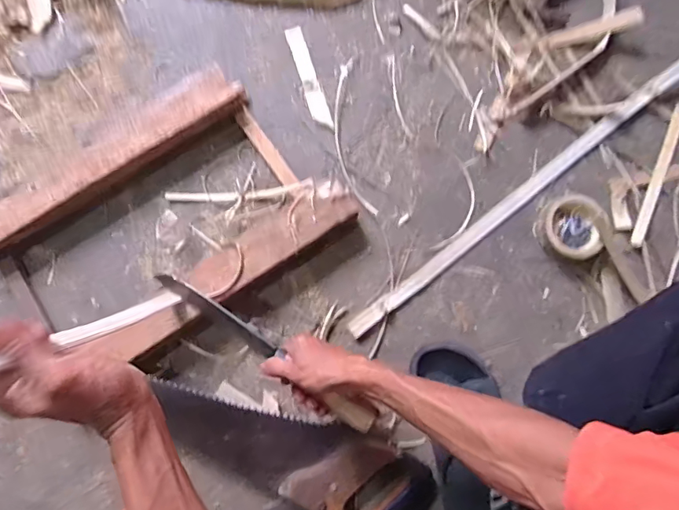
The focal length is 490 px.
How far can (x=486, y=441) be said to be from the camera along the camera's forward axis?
1.247 feet

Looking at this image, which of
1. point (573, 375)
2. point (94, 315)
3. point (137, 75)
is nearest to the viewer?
point (573, 375)

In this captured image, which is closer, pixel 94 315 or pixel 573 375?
pixel 573 375

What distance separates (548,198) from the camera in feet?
2.22

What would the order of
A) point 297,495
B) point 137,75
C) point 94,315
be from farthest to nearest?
1. point 137,75
2. point 94,315
3. point 297,495

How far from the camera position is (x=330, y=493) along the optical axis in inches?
22.75

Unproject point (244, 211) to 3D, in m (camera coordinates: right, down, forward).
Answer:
(-0.129, -0.059, 0.663)

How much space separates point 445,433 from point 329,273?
0.30m

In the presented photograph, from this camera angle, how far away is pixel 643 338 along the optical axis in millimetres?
404

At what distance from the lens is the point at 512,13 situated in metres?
0.72

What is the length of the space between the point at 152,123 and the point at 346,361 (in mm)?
405

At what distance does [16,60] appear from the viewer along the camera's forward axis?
71.5 cm

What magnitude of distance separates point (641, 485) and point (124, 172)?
0.62m

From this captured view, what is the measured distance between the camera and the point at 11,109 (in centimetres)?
70.3

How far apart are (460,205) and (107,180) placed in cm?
46.7

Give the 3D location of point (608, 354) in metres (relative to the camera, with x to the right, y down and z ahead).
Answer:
(0.241, 0.089, 0.437)

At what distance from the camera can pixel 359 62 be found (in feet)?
2.33

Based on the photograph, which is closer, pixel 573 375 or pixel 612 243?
pixel 573 375

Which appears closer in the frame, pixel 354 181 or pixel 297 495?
pixel 297 495

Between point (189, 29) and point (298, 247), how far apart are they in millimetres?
376

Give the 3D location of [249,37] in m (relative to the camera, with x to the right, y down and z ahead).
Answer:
(-0.131, -0.316, 0.715)

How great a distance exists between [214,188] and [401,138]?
0.876 feet

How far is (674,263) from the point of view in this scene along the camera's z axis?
0.67 meters
